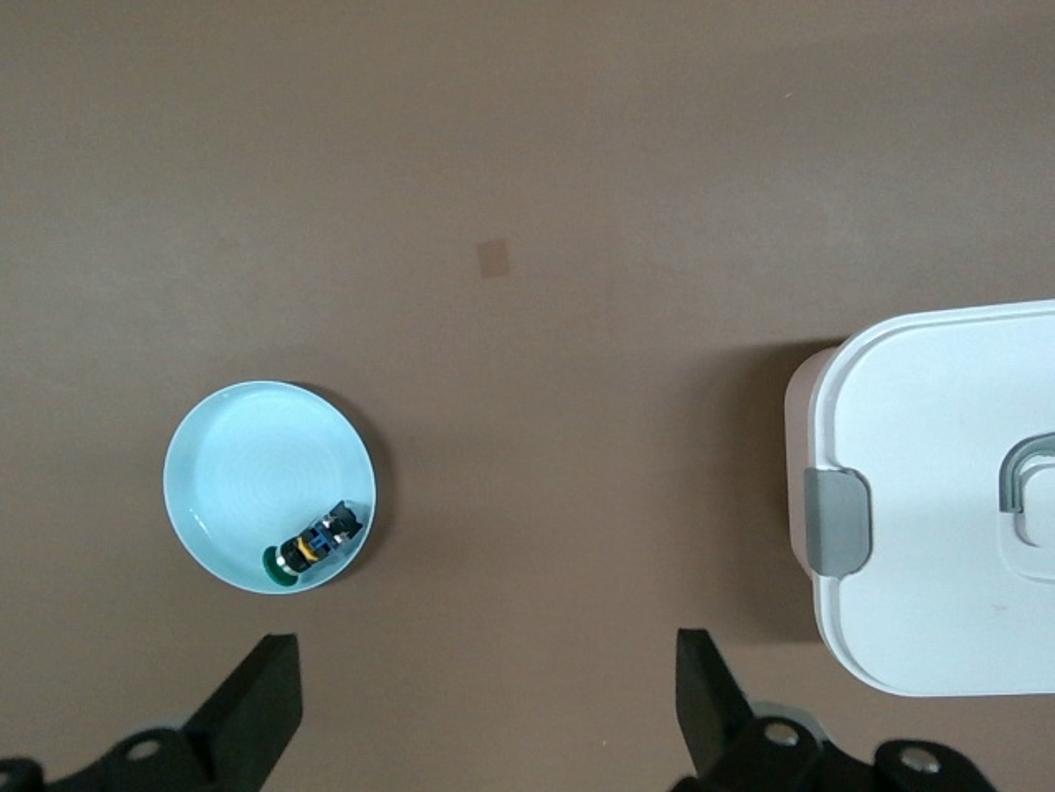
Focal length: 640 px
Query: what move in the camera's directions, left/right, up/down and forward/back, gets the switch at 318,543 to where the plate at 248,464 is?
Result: left: 7.4 centimeters / up: 6.1 centimeters / forward: 3.4 centimeters
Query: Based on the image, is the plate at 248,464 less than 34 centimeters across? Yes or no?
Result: yes
